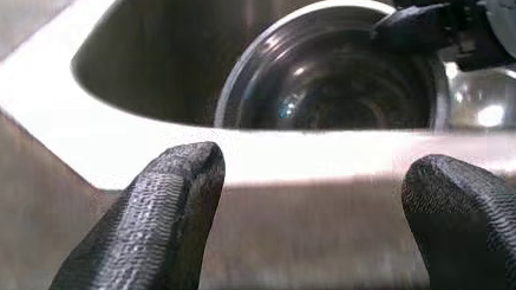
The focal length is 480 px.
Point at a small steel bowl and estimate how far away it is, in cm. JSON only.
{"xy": [311, 73], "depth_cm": 31.5}
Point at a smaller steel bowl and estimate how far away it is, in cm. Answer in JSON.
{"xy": [492, 100], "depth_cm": 51.9}
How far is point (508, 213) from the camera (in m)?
0.07
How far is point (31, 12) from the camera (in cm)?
29.8
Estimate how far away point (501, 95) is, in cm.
51.7
